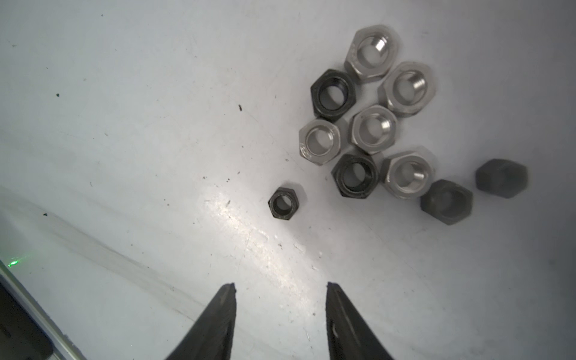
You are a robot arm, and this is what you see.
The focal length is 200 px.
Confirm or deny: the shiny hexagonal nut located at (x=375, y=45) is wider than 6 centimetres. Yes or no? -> no
